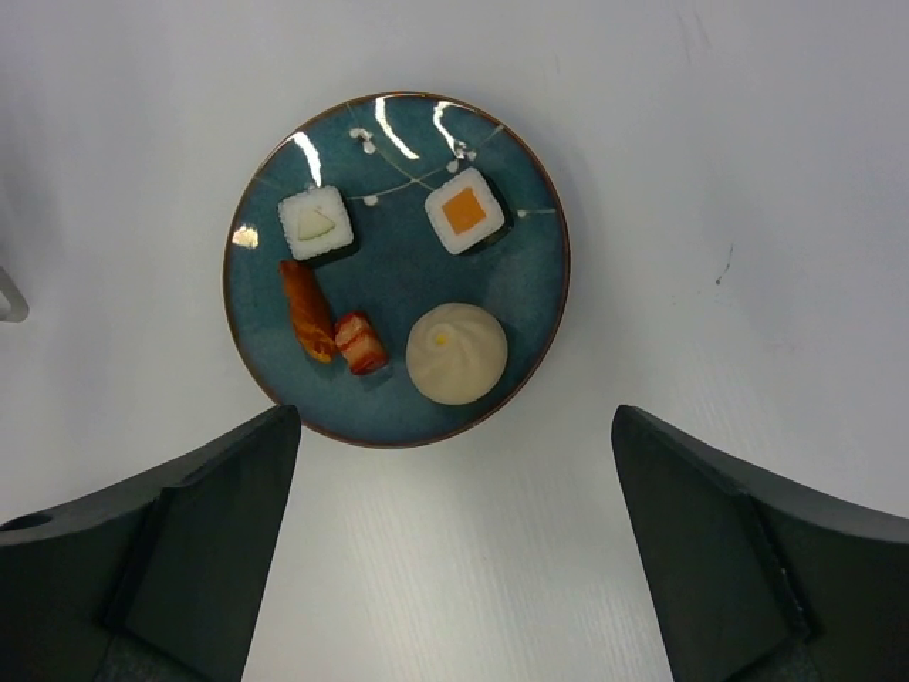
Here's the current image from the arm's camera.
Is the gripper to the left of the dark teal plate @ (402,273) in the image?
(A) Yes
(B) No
(B)

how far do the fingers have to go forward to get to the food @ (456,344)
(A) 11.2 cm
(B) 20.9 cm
(A)

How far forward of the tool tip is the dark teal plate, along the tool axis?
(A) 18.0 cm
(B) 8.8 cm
(A)

